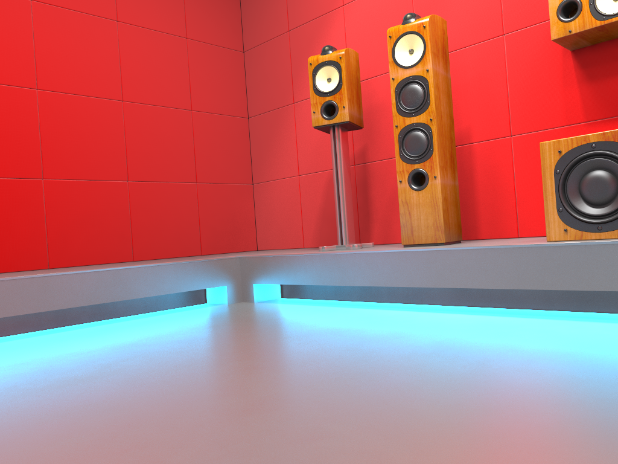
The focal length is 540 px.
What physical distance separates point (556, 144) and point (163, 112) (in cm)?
251

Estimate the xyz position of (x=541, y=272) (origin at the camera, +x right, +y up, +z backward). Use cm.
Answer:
(77, -13, -177)

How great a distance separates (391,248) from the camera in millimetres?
2477

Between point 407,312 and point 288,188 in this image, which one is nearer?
point 407,312

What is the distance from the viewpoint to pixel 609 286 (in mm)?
1629

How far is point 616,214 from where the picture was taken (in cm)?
177

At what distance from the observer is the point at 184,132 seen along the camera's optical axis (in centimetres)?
364

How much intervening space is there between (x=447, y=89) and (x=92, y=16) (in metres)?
2.18

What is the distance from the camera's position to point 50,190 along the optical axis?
3.00m

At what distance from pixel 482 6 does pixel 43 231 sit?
8.58ft

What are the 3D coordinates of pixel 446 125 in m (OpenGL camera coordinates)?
(0.62, 0.48, -2.42)

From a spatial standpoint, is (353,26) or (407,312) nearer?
(407,312)

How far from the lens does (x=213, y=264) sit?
2.78 metres

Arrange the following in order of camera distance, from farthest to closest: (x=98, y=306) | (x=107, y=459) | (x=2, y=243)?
1. (x=2, y=243)
2. (x=98, y=306)
3. (x=107, y=459)

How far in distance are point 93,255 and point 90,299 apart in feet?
2.95

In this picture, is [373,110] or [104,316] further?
[373,110]

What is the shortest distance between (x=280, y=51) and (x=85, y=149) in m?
1.49

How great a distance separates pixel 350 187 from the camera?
9.35ft

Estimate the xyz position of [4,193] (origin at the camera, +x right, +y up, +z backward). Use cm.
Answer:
(-161, 20, -283)

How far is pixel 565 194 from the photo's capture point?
1885 millimetres

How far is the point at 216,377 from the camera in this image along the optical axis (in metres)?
1.32

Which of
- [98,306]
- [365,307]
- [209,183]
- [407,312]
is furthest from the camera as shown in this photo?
[209,183]

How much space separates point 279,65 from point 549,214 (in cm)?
241
